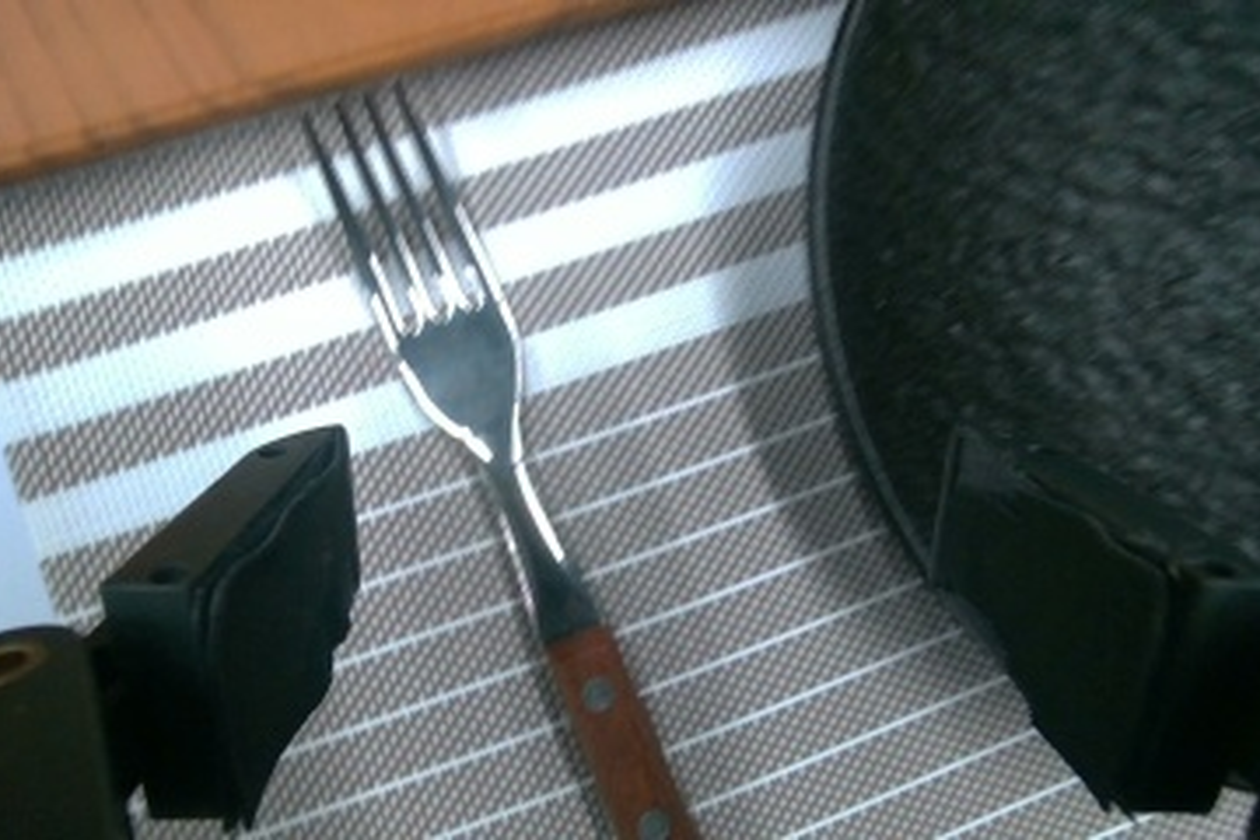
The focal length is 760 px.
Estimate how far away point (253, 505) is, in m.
0.07
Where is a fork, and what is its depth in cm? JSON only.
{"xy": [425, 271], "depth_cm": 15.0}
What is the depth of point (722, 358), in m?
0.15
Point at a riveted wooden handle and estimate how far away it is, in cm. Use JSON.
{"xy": [610, 712], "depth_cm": 14.4}
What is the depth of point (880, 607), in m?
0.16
